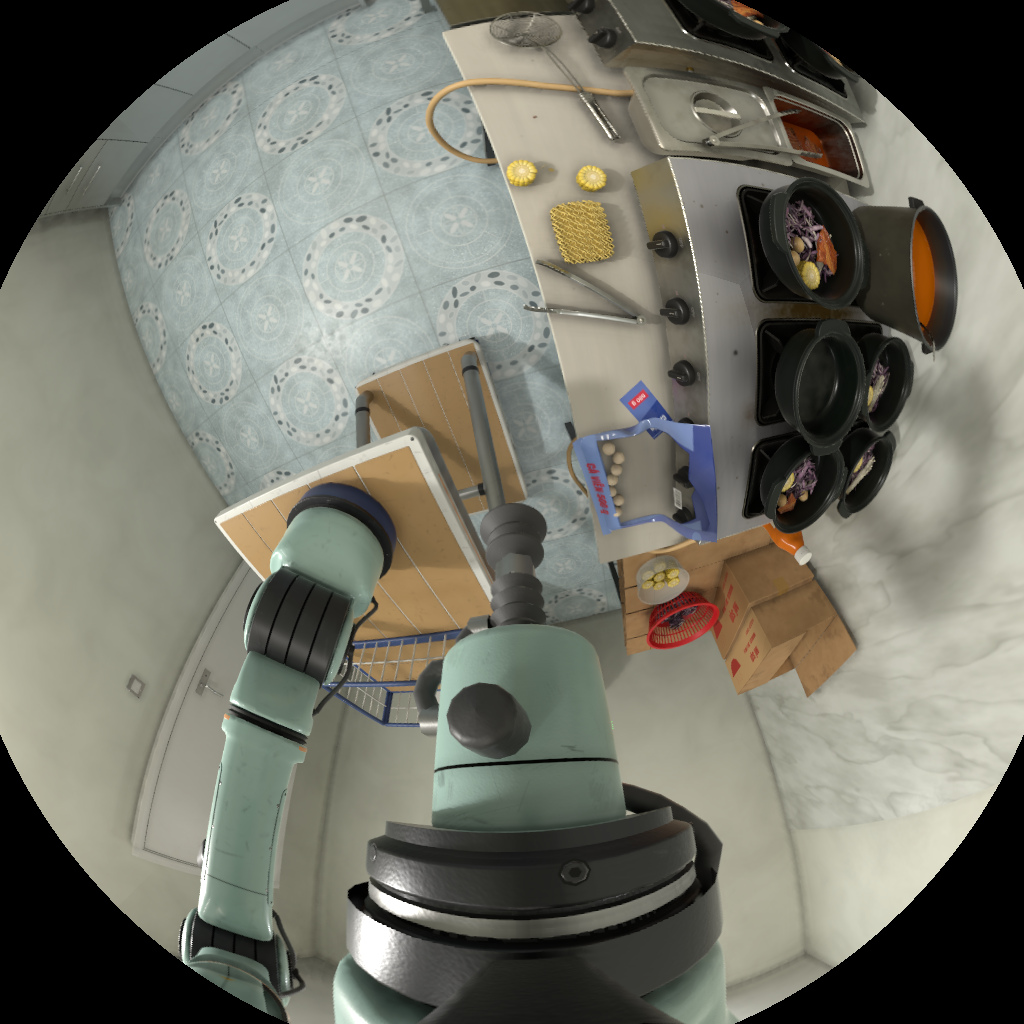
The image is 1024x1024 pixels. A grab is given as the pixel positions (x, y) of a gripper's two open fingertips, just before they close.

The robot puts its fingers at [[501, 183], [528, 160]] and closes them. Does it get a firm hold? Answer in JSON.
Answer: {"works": true}

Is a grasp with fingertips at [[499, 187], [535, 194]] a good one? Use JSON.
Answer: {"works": false, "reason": "slips"}

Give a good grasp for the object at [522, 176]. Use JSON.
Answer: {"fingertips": [[500, 172], [541, 178]]}

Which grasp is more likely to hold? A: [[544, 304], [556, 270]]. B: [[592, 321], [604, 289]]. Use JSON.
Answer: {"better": "B", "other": "finger_hits_object"}

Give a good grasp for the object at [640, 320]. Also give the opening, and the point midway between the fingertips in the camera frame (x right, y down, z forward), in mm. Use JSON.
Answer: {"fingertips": [[588, 323], [602, 284]], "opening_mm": 72, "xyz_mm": [133, -331, 454]}

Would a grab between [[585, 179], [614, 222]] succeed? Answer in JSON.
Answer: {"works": false, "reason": "finger_hits_object"}

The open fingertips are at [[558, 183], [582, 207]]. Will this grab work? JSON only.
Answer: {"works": false, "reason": "misses"}

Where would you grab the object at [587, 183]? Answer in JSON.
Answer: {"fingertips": [[573, 170], [605, 191]]}

